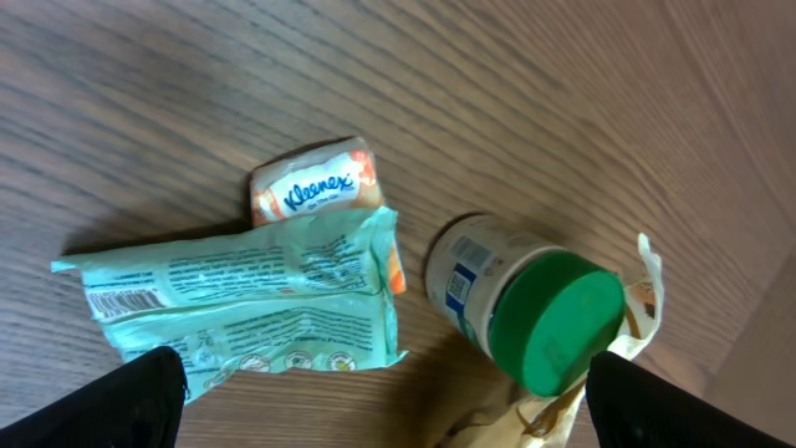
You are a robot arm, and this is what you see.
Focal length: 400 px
Query: If I widen the canvas only on the side opposite where the green-lidded jar lies relative to the gripper, do I extend the left or right edge?
Result: left
Query: Would a person facing the camera see the teal packet at pixel column 266, row 299 to the left of the green-lidded jar?
Result: no
